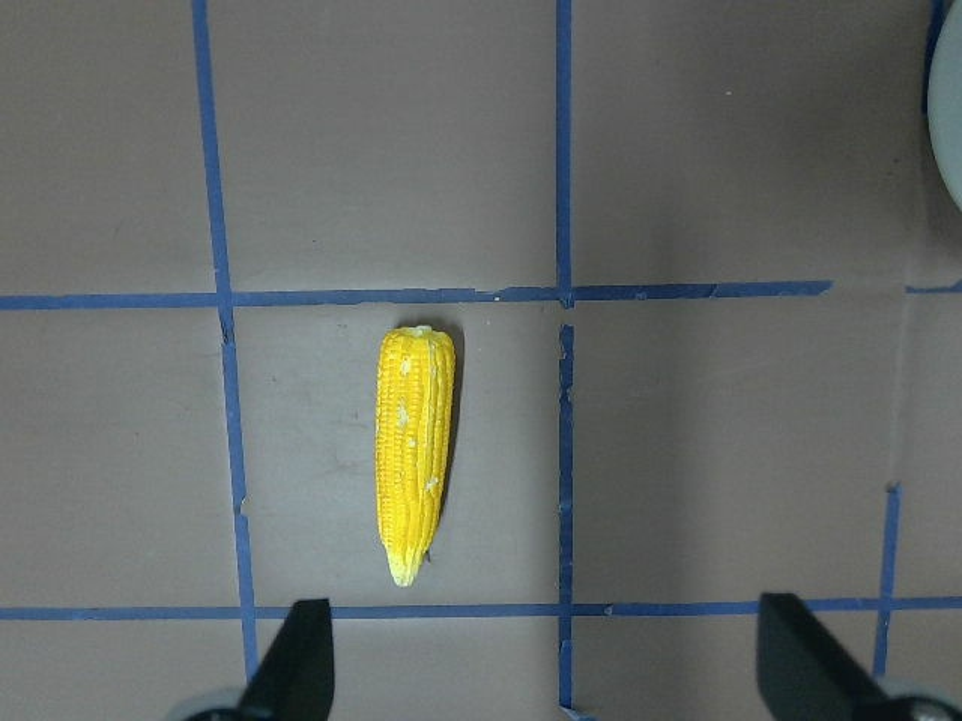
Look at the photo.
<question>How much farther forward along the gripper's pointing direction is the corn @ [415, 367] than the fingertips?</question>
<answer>29.7 cm.</answer>
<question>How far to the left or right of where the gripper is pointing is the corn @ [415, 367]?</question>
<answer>Left 5.8 cm.</answer>
